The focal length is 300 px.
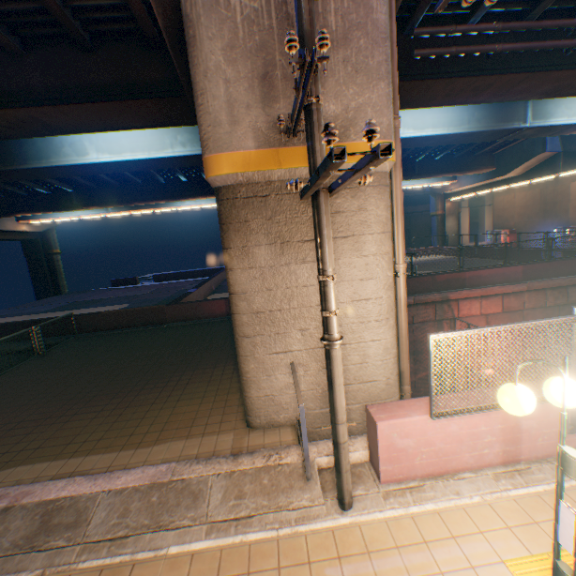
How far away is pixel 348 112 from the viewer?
4872 mm

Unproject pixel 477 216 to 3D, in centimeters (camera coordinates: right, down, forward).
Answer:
(3242, -1225, 5112)

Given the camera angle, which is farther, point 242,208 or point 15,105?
point 15,105

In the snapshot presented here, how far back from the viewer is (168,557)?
364 centimetres

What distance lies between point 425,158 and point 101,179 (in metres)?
26.1

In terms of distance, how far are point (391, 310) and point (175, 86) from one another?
27.3 feet

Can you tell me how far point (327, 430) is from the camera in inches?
227

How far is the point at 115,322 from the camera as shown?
47.0ft

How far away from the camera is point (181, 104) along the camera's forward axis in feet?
29.1

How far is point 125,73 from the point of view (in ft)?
27.1

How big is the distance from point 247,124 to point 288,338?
143 inches

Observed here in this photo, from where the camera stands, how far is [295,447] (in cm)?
495

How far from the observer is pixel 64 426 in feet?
21.3

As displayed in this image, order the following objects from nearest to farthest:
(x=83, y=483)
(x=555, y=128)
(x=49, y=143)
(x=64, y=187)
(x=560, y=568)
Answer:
(x=560, y=568) → (x=83, y=483) → (x=49, y=143) → (x=555, y=128) → (x=64, y=187)

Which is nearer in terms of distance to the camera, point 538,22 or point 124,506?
point 124,506

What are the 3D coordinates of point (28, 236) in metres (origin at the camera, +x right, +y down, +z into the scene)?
(-27.27, -5.36, 31.90)

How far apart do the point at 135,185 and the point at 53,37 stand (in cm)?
1734

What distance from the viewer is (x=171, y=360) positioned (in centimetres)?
970

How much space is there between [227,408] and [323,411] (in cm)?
215

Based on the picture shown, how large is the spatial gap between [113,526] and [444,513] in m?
4.36

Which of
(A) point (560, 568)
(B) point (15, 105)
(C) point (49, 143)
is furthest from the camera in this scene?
(C) point (49, 143)

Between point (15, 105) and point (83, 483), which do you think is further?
point (15, 105)

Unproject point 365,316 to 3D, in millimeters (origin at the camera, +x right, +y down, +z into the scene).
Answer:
(1423, 529, 5484)
